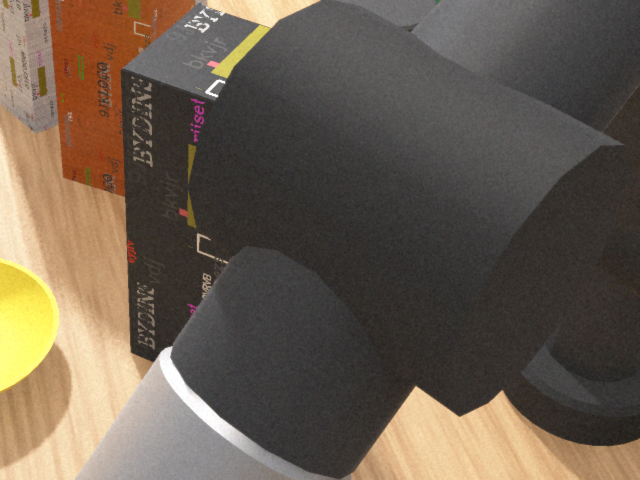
[INFO] depth to pixel (549, 359) (cm): 62.3
[INFO] sensor-to-pixel (170, 301) distance (cm): 59.6
[INFO] measured depth of pixel (207, 43) (cm): 53.1
[INFO] pixel (251, 77) range from camera (cm): 27.1
